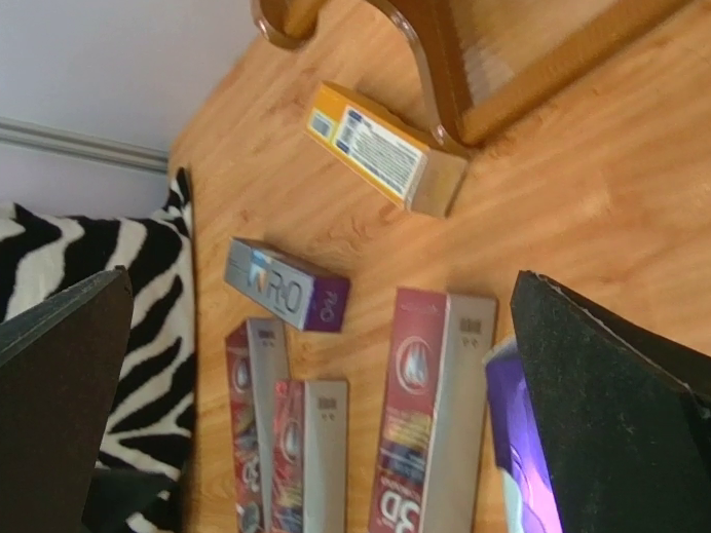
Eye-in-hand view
Operator: lateral offset of the purple carton @ x=300, y=291 from the gripper fingers, in inches?
Robot: The left-right offset of the purple carton @ x=300, y=291 with respect to the end effector is 0.7 in left.
